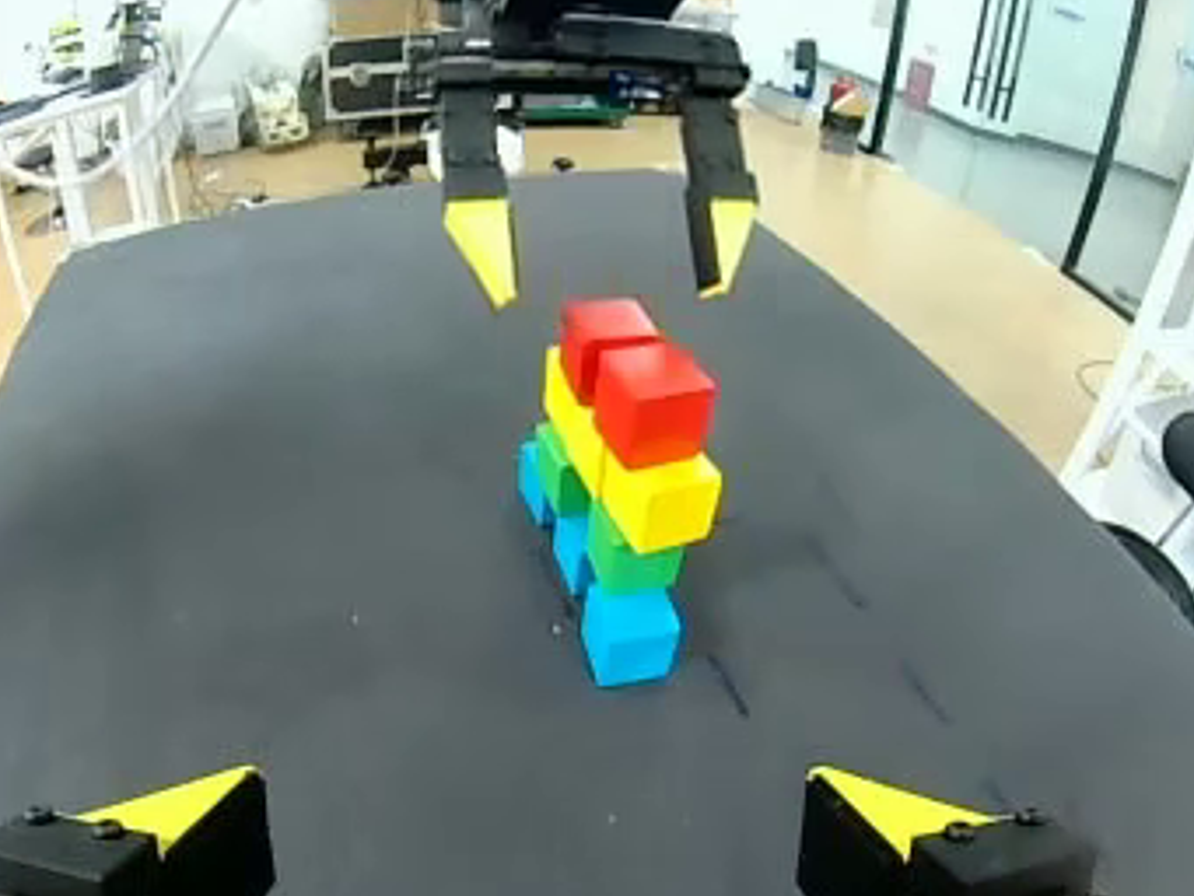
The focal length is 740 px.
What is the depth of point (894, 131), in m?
3.89
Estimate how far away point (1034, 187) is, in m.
3.15
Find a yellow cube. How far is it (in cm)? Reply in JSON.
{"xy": [660, 509], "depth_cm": 25.0}
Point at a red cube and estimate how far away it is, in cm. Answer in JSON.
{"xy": [653, 390], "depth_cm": 23.3}
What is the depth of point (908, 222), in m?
3.01
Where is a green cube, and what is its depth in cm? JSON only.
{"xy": [621, 572], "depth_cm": 27.6}
